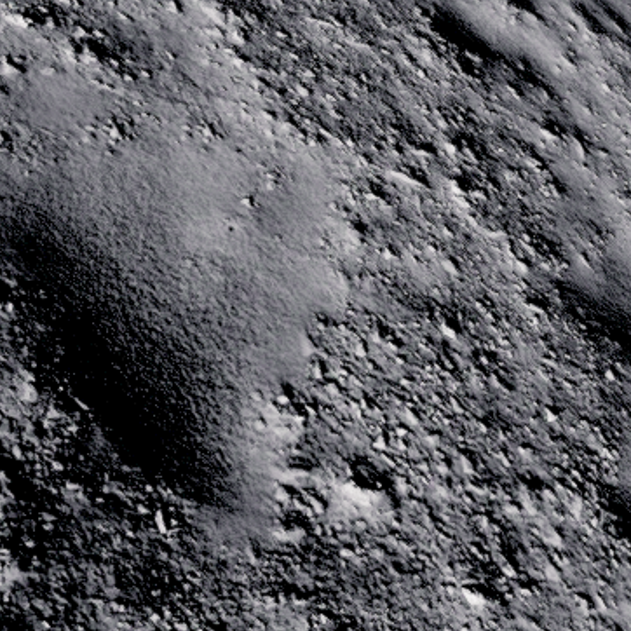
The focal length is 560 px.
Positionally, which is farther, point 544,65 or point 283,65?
point 544,65

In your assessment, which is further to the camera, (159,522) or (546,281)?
(546,281)

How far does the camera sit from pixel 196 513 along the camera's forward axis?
6.17 feet

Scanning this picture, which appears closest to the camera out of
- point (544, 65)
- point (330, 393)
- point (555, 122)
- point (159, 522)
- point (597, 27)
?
point (159, 522)

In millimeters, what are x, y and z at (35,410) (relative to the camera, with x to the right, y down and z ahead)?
(-830, 290, 1895)

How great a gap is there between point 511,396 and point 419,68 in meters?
2.08

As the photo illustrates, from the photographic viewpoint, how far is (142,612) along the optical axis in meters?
1.73

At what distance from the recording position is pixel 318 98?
2.92 metres

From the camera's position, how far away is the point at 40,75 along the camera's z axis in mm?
2462

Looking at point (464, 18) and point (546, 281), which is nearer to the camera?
point (546, 281)

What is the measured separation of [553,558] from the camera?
2.14m

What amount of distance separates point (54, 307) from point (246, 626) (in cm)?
121

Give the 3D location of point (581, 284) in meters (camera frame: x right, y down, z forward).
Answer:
(1.50, -0.17, 2.92)

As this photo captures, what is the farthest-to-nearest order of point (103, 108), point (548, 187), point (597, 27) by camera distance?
point (597, 27)
point (548, 187)
point (103, 108)

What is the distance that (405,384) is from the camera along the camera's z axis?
90.9 inches

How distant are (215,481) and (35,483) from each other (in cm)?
50

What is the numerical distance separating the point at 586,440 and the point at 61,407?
7.03ft

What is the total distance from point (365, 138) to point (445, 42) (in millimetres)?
1219

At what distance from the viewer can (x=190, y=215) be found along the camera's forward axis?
7.78 ft

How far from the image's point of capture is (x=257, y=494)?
195 cm

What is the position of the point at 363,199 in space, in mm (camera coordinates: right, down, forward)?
(253, -564, 2698)

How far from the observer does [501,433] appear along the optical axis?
92.0 inches

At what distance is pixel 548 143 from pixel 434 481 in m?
2.41
